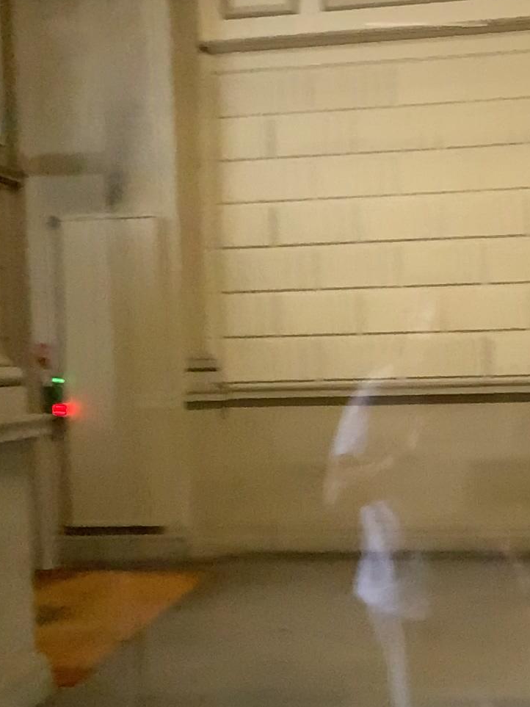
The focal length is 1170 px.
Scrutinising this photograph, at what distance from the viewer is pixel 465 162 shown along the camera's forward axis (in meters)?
1.43

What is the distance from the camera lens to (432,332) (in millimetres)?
1421

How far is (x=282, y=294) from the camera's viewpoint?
1.44 metres

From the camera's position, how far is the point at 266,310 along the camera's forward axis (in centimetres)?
144

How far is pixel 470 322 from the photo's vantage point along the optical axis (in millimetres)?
1415

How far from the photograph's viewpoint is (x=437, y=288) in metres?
1.42

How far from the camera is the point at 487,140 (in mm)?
1427
